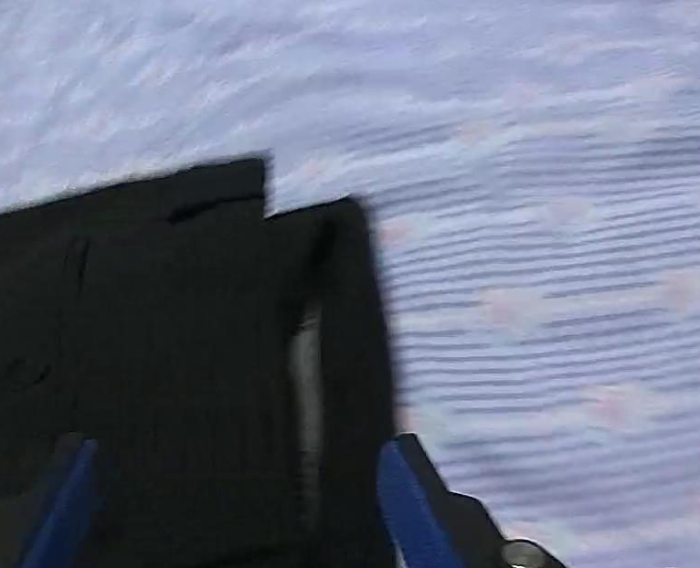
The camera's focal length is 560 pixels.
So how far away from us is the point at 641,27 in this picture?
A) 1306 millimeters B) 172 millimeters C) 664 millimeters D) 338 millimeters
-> D
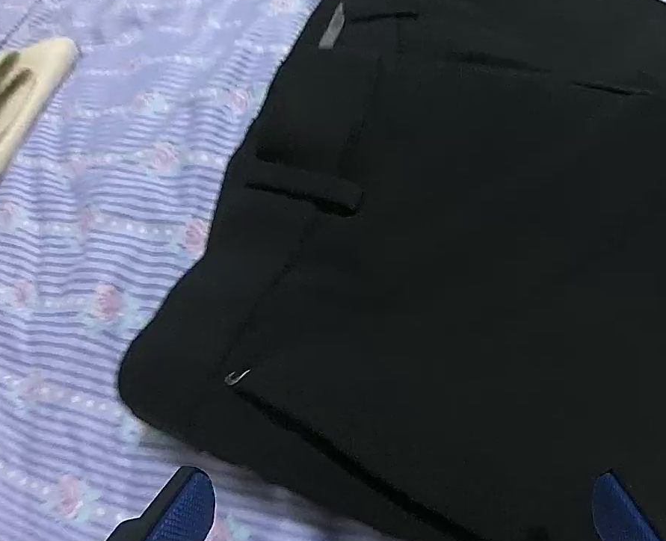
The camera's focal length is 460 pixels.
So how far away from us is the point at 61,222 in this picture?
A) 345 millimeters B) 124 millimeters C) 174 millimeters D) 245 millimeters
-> D
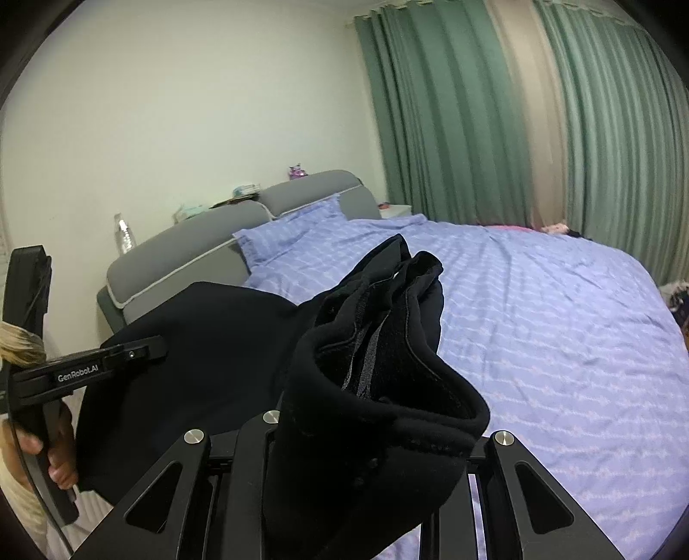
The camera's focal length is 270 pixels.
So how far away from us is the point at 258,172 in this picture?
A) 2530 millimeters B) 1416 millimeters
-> B
